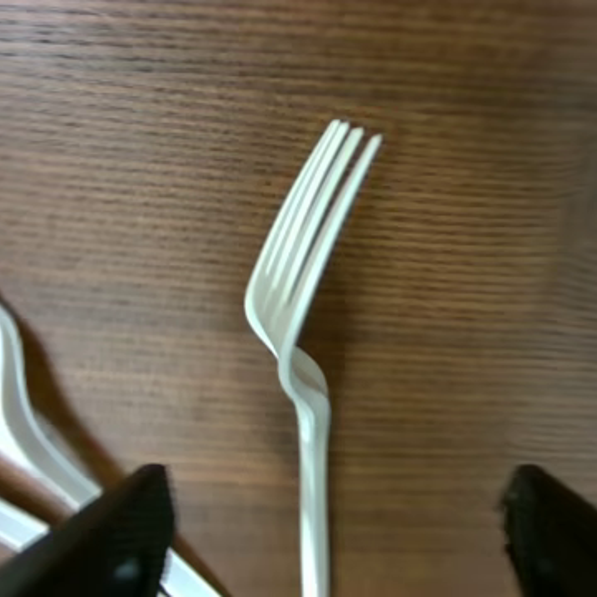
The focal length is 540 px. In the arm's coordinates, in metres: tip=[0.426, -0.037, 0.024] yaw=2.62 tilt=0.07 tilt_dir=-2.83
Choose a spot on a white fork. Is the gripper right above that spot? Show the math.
White fork: pixel (284, 296)
Where the gripper would land: (334, 384)
Gap right in the picture ≈ -0.010 m
Gap up in the picture ≈ 0.023 m
Picture right, in the arm's axes = (cos(yaw), sin(yaw)) = (cos(2.62), sin(2.62)) = (-0.867, 0.498)
Picture up, in the arm's axes = (-sin(yaw), cos(yaw)) = (-0.498, -0.867)
Move = gap right · picture right + gap up · picture up = -0.010 · (-0.867, 0.498) + 0.023 · (-0.498, -0.867) = (-0.003, -0.025) m
Goal = tip + move = (0.426, -0.037) + (-0.003, -0.025) = (0.423, -0.062) m
Distance to move = √((-0.003)² + (-0.025)²) = 0.025 m
Lined up (within 0.02 m)? 0.025 ≥ 0.02, so no
